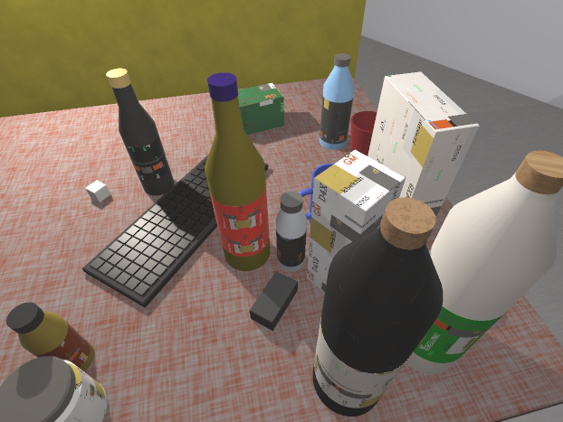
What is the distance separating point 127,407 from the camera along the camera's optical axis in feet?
1.380

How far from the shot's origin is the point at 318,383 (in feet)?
1.319

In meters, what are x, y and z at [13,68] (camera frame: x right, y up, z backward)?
(-0.617, 0.329, -0.796)

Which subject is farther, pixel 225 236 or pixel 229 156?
pixel 225 236

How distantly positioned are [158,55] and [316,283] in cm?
68.5

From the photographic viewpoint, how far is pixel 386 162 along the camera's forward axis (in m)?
0.571

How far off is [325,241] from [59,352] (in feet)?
1.116

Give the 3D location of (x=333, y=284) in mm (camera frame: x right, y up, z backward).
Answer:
(40, -56, -261)

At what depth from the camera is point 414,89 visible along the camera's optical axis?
1.631ft

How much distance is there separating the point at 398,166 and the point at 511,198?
280 mm

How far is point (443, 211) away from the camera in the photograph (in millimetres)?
631

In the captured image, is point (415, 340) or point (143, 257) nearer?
point (415, 340)

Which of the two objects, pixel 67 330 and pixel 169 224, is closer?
pixel 67 330

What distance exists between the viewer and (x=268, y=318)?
466 mm

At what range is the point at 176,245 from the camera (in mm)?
566

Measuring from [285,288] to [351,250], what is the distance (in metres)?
0.259

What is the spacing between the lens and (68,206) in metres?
0.653

